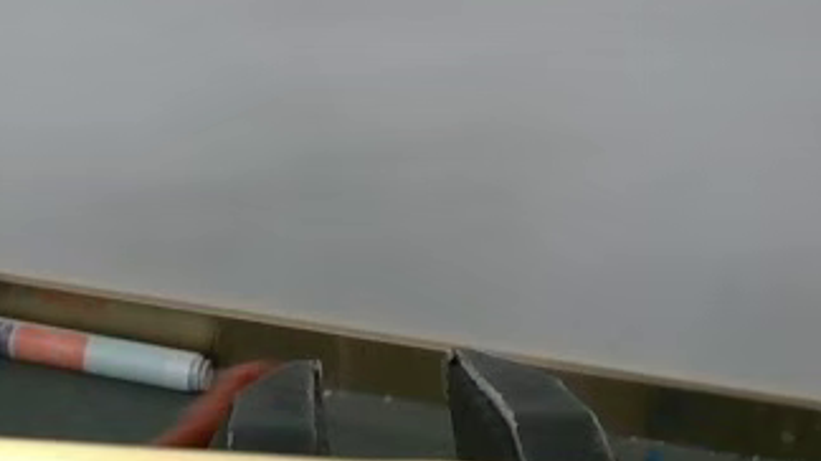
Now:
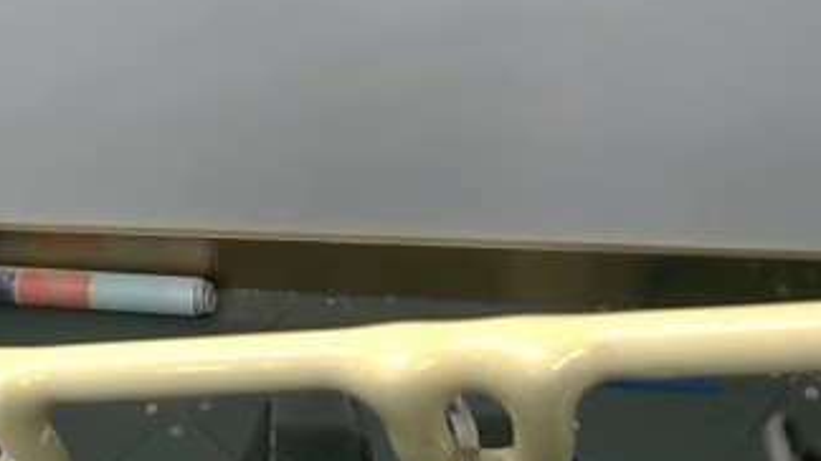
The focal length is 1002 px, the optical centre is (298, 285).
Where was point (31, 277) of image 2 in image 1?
[28, 332]
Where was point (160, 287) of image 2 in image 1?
[158, 359]
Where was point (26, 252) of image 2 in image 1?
[28, 305]
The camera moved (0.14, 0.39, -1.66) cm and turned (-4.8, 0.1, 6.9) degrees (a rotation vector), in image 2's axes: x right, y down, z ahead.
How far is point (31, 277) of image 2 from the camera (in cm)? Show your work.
Same point in image 1: (28, 332)
Lens distortion: small
Corrected for the turn = (28, 332) rotated by (4.8, -0.1, -6.9) degrees = (29, 280)
Shift in y = 280 - 277 = 3 px, too small to triangulate
Depth: about 118.6 cm
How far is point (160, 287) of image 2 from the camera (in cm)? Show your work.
Same point in image 1: (158, 359)
Lens distortion: small
Corrected for the turn = (158, 359) rotated by (4.8, -0.1, -6.9) degrees = (162, 291)
Shift in y = 291 - 287 = 4 px, too small to triangulate
Depth: about 113.2 cm
